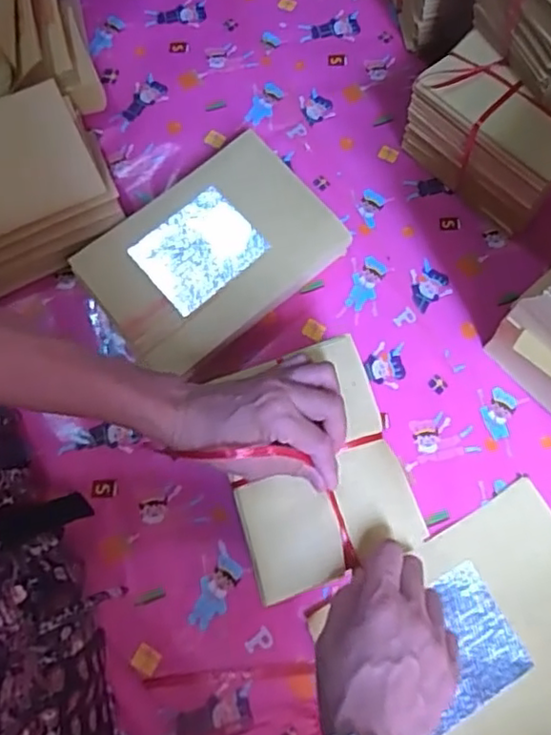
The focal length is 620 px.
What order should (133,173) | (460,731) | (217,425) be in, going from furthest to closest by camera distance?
(133,173) → (460,731) → (217,425)

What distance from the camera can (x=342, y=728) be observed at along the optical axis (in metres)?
0.384

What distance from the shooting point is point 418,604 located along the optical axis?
0.425 metres

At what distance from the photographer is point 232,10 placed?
28.07 inches

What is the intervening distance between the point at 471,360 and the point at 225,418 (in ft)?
0.940

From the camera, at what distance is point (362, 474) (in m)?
0.485

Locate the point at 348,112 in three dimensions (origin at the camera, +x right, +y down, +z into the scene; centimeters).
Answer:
(8.4, -29.7, 68.0)

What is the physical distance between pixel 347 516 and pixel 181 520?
0.191 m

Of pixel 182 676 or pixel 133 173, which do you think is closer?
pixel 182 676

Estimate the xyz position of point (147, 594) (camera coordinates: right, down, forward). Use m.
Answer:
(-0.106, 0.186, 0.598)

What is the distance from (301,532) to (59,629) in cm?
16.3

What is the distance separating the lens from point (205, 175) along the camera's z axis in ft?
2.068

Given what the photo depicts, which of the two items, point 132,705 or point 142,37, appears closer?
point 132,705

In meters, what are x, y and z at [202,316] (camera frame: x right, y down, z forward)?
(-0.067, -0.051, 0.602)

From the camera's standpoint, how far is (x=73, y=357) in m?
0.433

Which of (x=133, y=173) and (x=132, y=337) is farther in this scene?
(x=133, y=173)

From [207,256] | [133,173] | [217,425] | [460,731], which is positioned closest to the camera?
[217,425]

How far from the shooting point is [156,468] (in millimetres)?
619

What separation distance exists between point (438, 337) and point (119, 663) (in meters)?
0.394

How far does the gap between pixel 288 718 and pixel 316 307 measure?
1.135 feet

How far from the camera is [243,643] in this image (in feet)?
1.929

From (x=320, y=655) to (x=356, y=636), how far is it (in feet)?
0.079

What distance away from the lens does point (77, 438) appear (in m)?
0.634
